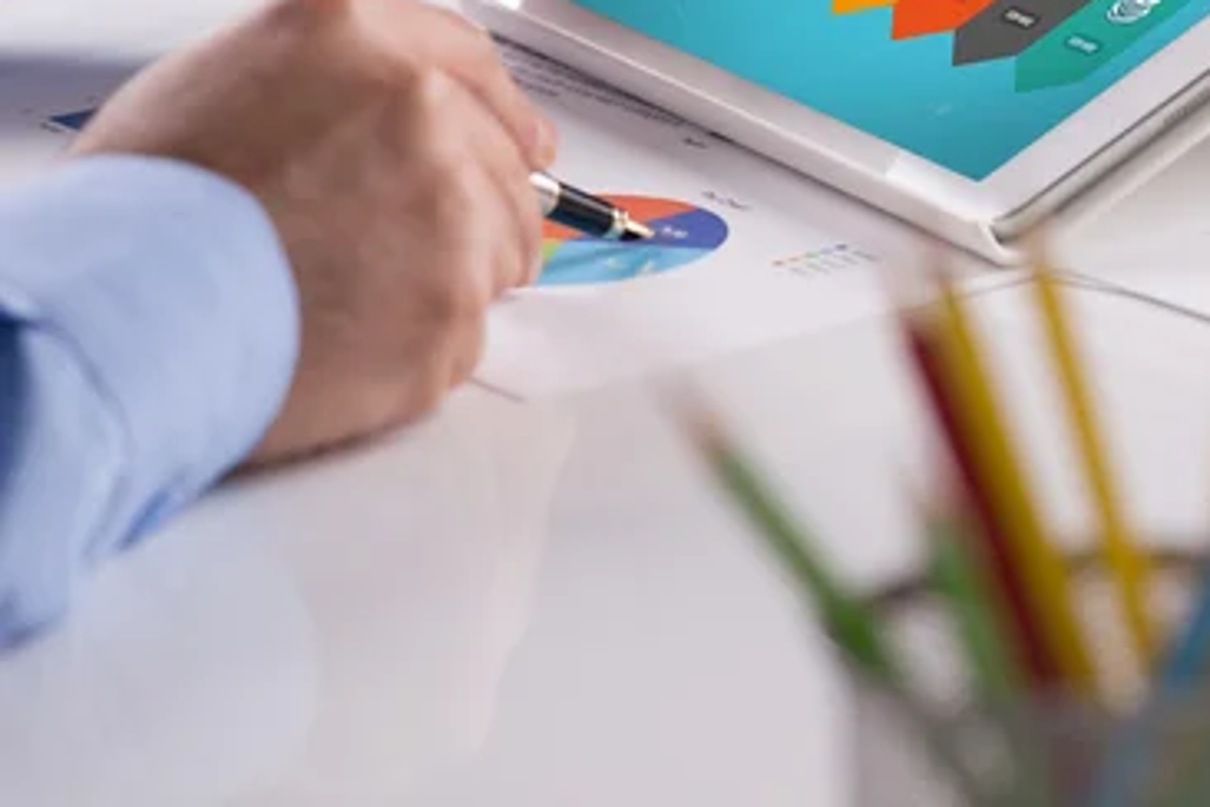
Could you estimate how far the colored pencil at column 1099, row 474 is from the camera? The colored pencil at column 1099, row 474 sits 88.2 centimeters from the camera.
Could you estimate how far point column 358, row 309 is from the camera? Point column 358, row 309 sits 115.9 centimeters from the camera.
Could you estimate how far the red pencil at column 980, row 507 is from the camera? The red pencil at column 980, row 507 sits 83.9 centimeters from the camera.
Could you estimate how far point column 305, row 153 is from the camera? Point column 305, row 153 sits 116.9 centimeters from the camera.
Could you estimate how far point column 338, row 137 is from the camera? Point column 338, row 137 sits 117.3 centimeters from the camera.
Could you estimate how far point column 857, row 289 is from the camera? Point column 857, row 289 sits 126.9 centimeters from the camera.
